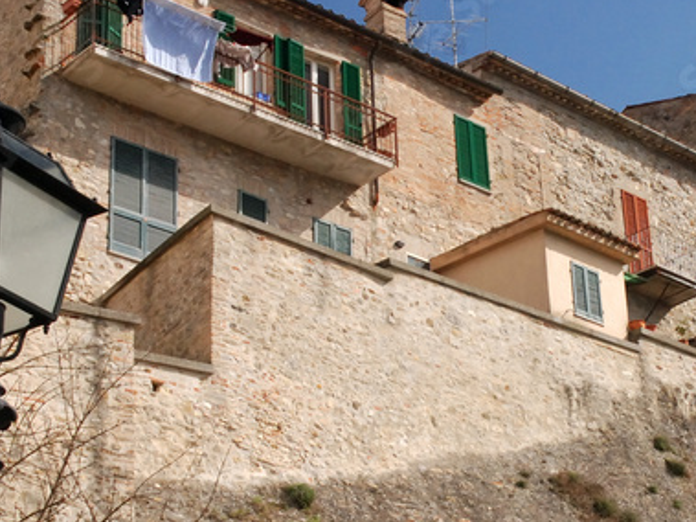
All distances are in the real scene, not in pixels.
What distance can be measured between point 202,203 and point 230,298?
416 cm

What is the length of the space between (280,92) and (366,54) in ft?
8.84

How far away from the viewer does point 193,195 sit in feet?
77.9

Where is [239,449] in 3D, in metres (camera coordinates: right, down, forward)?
(-1.30, 2.27, 18.72)

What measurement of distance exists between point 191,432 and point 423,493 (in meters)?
3.34

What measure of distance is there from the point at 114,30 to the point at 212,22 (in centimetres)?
157

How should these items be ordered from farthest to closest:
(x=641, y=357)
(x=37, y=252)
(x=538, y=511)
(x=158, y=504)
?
(x=641, y=357)
(x=538, y=511)
(x=158, y=504)
(x=37, y=252)

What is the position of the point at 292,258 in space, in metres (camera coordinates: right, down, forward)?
(-0.72, -0.03, 20.86)

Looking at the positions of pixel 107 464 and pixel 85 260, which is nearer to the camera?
pixel 107 464

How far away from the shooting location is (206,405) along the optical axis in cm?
1872

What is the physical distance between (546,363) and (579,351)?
3.05 feet

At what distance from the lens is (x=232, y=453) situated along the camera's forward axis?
1862cm

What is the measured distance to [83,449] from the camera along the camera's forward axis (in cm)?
1746

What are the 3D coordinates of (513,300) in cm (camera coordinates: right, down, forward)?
(262, 62, 2438)

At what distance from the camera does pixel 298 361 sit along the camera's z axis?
20.0 meters

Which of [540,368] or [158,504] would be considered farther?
[540,368]

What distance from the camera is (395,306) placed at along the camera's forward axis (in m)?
21.6

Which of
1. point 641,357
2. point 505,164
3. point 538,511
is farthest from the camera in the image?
point 505,164

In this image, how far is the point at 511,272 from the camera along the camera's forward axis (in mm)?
25766

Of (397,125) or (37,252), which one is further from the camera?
(397,125)

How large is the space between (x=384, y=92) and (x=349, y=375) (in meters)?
8.38

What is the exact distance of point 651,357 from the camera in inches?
986

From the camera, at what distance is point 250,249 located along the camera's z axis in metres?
20.4
